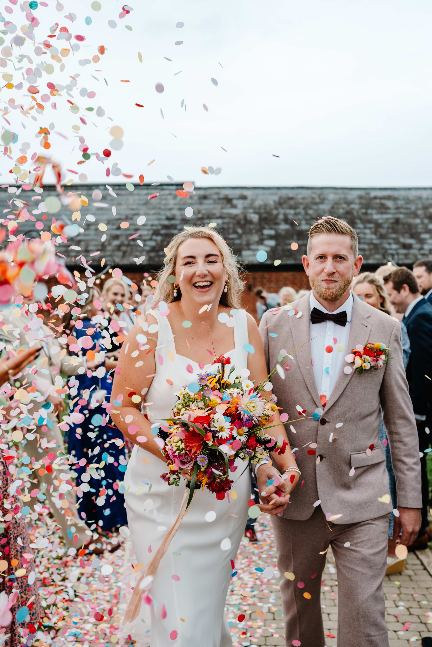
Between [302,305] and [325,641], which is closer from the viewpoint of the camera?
[302,305]

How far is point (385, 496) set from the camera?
2678 mm

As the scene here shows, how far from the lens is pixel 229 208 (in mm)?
16525

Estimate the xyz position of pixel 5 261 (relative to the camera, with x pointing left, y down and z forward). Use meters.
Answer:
(0.62, -0.19, 1.57)

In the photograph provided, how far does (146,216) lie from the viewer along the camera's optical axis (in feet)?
52.8

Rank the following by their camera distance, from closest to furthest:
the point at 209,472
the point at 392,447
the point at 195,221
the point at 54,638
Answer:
the point at 209,472, the point at 392,447, the point at 54,638, the point at 195,221

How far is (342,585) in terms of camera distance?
2.66 metres

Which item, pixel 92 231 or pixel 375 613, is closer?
pixel 375 613

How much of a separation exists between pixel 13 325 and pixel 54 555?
210 cm

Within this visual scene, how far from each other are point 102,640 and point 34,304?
7.75 feet

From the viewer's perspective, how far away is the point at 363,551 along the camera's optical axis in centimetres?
263

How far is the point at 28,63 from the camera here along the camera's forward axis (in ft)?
9.09

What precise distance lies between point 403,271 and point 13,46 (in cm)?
404

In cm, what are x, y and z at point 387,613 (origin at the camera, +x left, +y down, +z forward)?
(-132, 223, 394)

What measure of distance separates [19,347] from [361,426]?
7.54 ft

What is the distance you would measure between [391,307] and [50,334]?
326 cm

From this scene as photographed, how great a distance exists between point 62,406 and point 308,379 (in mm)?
2383

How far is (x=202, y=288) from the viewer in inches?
109

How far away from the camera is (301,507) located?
280 centimetres

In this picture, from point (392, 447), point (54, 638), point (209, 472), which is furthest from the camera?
point (54, 638)

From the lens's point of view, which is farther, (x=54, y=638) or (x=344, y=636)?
(x=54, y=638)

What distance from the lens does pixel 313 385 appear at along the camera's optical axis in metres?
2.79

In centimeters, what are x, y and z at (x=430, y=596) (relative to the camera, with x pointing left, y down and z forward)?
(-174, 222, 416)
